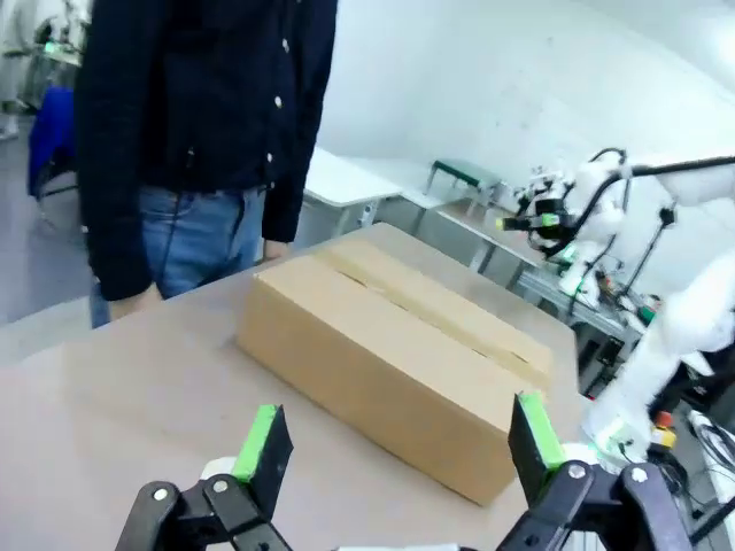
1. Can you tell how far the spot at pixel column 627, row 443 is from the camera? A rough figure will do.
about 78 cm
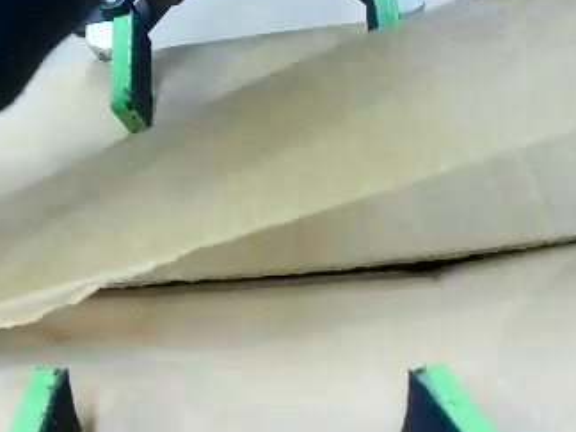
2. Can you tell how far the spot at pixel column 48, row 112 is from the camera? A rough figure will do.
about 41 cm
